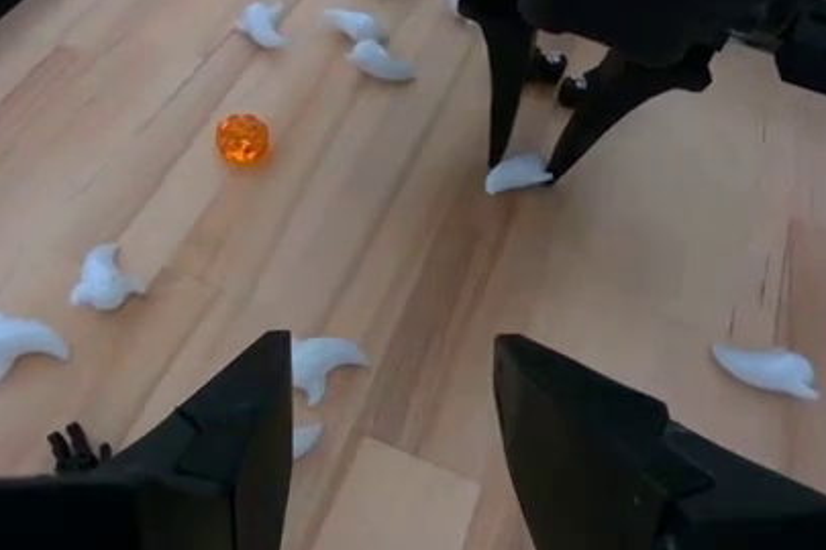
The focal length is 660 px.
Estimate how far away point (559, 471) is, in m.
0.083
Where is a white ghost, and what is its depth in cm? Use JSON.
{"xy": [5, 339], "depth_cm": 22.7}
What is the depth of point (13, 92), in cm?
30.3
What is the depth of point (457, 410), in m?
0.228
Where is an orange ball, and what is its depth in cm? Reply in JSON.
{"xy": [241, 129], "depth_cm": 28.3}
